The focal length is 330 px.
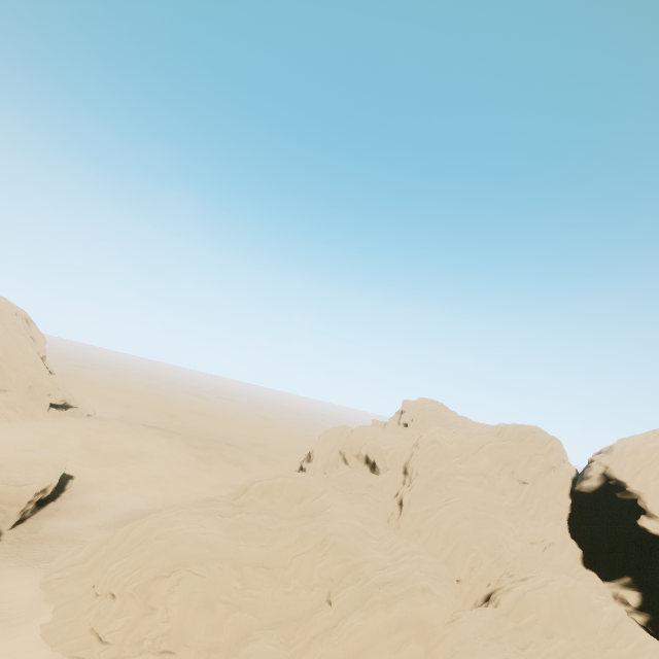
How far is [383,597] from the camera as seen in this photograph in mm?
27578

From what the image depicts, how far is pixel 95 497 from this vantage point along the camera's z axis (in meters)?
46.0

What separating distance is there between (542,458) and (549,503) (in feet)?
19.6

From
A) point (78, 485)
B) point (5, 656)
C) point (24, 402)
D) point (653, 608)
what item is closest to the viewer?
point (5, 656)

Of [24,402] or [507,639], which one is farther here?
[24,402]

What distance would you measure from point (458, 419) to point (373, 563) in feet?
109

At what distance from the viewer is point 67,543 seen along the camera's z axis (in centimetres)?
3644

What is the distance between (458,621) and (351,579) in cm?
935

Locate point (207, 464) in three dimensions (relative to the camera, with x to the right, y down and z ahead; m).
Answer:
(-25.23, 28.00, 68.12)

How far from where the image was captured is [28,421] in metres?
56.2

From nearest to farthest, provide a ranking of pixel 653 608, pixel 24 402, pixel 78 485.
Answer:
pixel 653 608, pixel 78 485, pixel 24 402

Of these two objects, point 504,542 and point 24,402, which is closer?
point 504,542

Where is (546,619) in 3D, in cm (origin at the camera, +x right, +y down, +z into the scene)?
(1886, 2522, 2867)

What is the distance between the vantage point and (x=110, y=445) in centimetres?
5800

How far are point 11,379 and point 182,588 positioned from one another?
5592 centimetres

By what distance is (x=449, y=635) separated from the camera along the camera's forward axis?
2673cm

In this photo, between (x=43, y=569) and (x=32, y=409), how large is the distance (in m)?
37.4

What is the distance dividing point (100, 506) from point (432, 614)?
43684mm

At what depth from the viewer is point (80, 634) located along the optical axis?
26.2m

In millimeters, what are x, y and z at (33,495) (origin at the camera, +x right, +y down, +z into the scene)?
(-35011, 19667, 38969)

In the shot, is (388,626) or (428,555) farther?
(428,555)

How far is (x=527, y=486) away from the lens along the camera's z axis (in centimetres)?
4381

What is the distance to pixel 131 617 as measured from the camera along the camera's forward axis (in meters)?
25.8
